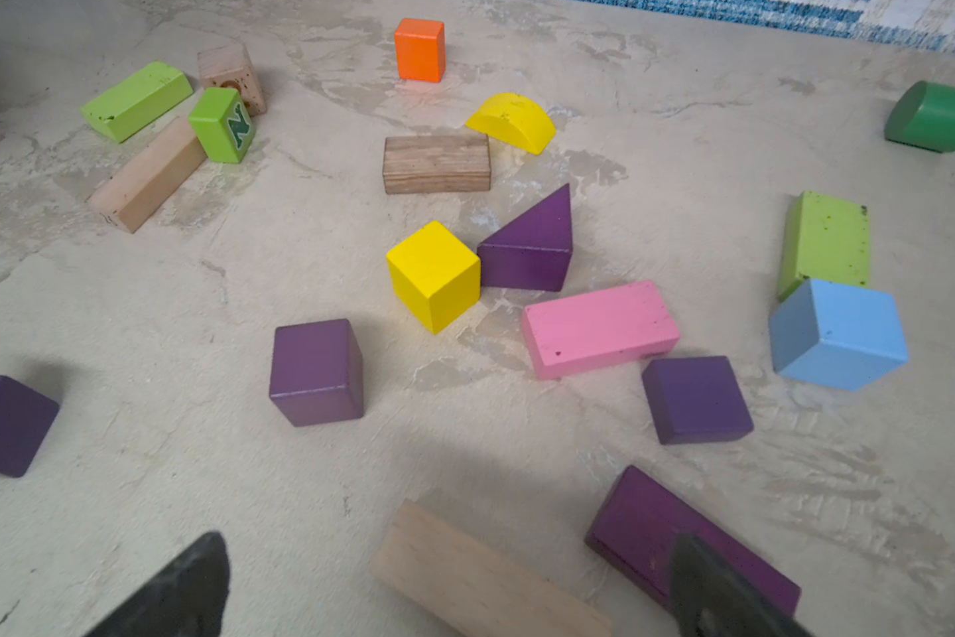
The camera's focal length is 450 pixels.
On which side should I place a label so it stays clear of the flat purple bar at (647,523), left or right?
left
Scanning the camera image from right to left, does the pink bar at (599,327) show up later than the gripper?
no
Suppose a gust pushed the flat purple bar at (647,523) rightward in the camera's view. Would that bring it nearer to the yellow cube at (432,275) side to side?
no
